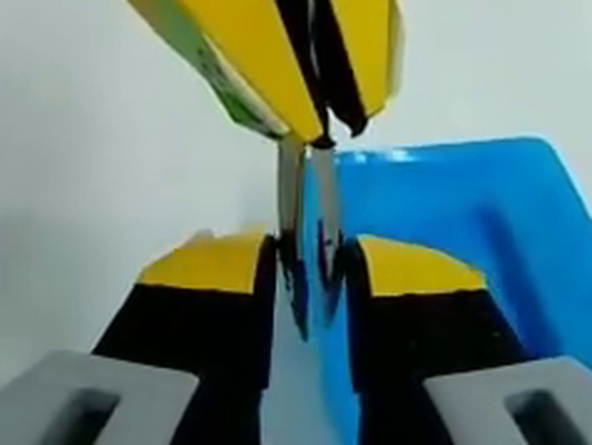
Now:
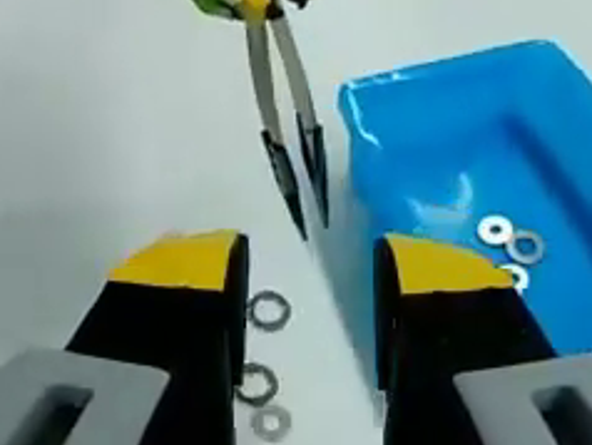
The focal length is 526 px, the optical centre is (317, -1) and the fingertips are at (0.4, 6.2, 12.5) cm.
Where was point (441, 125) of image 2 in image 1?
[423, 209]
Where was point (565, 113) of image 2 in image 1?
[545, 219]
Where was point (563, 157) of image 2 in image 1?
[533, 266]
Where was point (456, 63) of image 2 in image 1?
[450, 149]
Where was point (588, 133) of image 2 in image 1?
[562, 245]
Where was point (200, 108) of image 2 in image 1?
[183, 136]
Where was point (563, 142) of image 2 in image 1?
[536, 250]
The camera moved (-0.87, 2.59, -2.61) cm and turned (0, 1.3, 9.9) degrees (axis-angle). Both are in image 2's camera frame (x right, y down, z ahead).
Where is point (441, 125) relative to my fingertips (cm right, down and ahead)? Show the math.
Match in image 1: (423, 209)
Lens distortion: too large to triangulate
Depth by eye ≈ 26.3 cm
Right of the camera ≈ 6.5 cm
Down from the camera ≈ 6.6 cm
Offset = (right, down, depth) − fingertips = (6.5, 6.6, 26.3) − (0.4, 6.2, 12.5) = (6.1, 0.4, 13.8) cm
Between the fingers? no
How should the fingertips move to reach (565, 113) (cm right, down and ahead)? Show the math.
Match in image 1: (545, 219)
Lens distortion: too large to triangulate
Depth by eye ≈ 24.4 cm
Right of the camera ≈ 12.7 cm
Down from the camera ≈ 5.8 cm
Offset = (right, down, depth) − fingertips = (12.7, 5.8, 24.4) − (0.4, 6.2, 12.5) = (12.3, -0.4, 11.9) cm
Between the fingers? no
